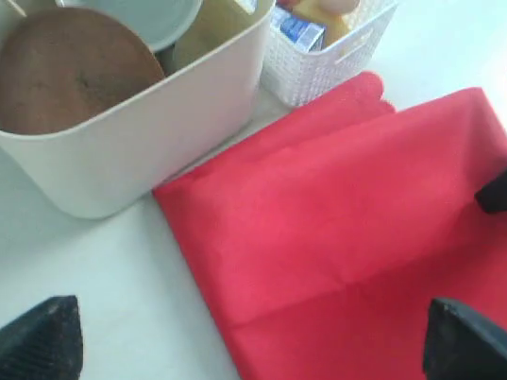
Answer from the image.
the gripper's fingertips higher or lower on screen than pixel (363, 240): Lower.
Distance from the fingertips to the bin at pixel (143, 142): 26.3 cm.
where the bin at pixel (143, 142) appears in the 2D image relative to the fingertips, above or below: Above.
